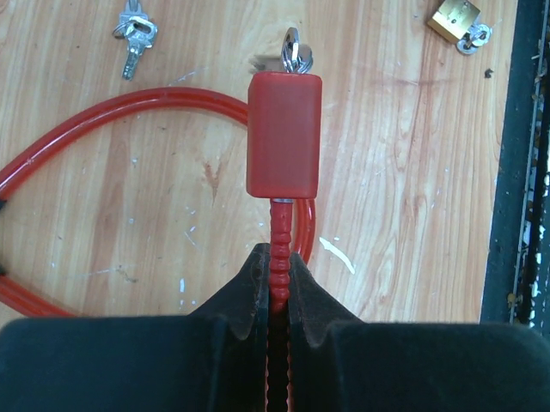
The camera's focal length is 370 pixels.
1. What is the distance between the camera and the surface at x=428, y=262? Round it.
10 in
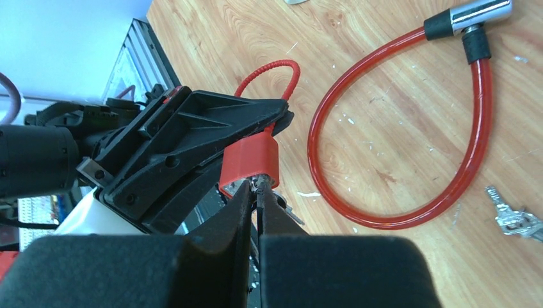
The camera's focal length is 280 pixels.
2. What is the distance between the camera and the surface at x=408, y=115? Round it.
11 in
